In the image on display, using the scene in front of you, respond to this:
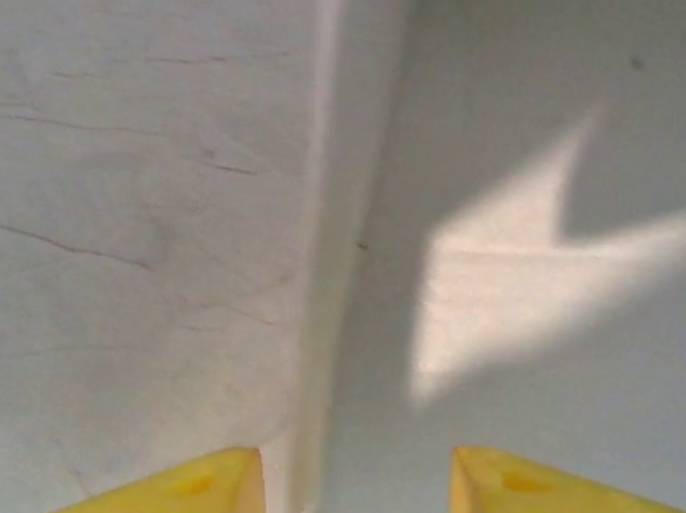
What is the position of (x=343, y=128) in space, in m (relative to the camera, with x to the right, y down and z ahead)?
(0.000, -0.027, 0.150)

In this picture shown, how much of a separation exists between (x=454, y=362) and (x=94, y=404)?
2.94 inches

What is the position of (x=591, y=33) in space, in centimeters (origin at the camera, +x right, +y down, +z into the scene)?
(5.7, -5.1, 15.9)

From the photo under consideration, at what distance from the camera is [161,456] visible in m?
0.14

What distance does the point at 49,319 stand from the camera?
0.461 feet

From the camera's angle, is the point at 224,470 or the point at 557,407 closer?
the point at 224,470

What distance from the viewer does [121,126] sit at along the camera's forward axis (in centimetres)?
14.2

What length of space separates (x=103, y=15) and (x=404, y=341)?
0.09 m

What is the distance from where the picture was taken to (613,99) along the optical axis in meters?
0.16

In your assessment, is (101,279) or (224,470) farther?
(101,279)

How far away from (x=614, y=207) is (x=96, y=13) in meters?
0.12

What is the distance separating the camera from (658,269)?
0.533 ft

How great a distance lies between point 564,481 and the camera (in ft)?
0.26

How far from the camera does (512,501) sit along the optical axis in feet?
0.25

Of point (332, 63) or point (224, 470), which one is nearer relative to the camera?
point (224, 470)

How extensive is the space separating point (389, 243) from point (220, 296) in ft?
0.12

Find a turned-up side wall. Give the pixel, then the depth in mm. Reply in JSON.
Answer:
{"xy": [344, 216], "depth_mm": 150}

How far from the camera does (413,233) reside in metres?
0.15
